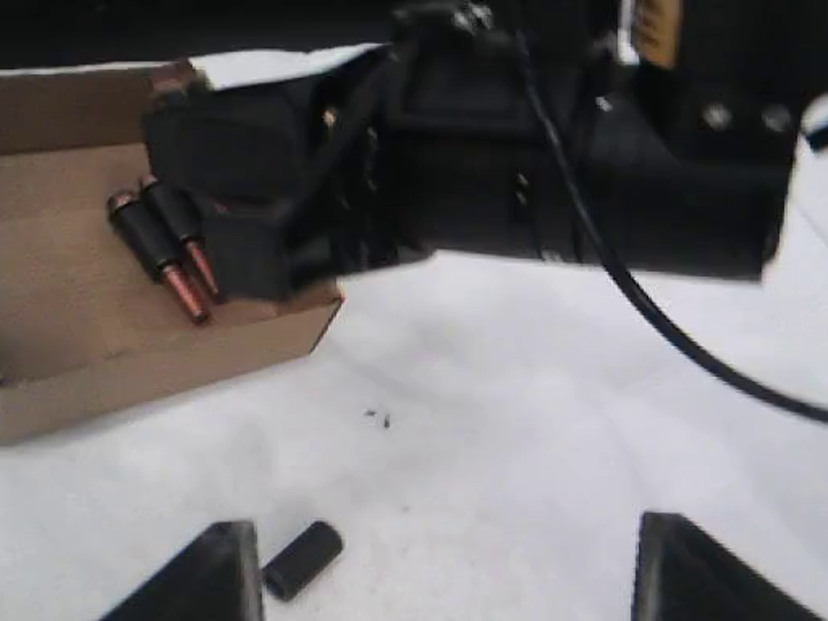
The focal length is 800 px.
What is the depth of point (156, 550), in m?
0.32
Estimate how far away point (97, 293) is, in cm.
36.3
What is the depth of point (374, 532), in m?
0.36
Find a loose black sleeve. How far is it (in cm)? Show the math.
Pixel: (301, 560)
Opposite edges: (288, 544), (315, 576)
Span in pixels = √((315 - 288)² + (576 - 544)²) = 42 px
Real span ≈ 1.7 cm
Distance = focal length × real span / span in pixels = 800 × 1.7 / 42 = 32.4 cm
